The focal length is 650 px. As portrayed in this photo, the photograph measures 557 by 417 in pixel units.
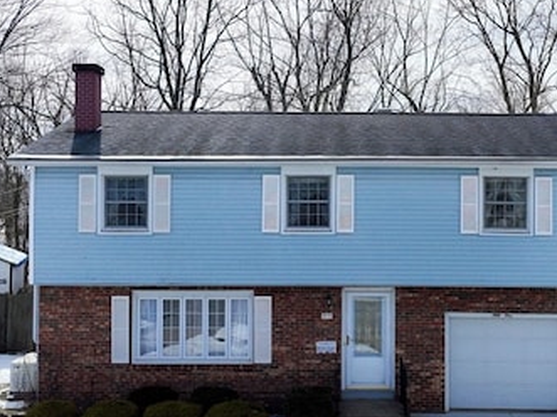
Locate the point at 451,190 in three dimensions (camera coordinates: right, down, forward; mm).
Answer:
(3455, -352, 12740)

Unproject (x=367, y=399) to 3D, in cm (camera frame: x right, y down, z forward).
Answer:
(179, 381, 1298)

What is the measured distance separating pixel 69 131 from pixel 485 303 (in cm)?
953

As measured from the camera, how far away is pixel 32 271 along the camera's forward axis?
13.3 meters

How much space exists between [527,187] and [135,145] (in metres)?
8.01

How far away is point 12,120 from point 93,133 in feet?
73.9

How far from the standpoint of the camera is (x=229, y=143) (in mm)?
13772

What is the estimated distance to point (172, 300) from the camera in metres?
13.5

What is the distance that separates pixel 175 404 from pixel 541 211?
7793mm

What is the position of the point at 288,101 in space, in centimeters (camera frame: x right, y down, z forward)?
(51, -504, 3082)

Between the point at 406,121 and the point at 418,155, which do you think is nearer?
the point at 418,155

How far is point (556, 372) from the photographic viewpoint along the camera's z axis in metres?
13.0

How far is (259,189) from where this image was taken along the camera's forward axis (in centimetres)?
1308

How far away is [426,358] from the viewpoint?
1303cm

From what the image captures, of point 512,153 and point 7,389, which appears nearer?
point 512,153

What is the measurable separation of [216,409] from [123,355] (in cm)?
277

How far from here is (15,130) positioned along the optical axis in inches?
1403

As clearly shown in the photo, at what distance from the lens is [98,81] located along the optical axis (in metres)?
15.0

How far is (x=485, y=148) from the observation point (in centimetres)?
1300

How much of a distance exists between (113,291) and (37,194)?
2.41 m
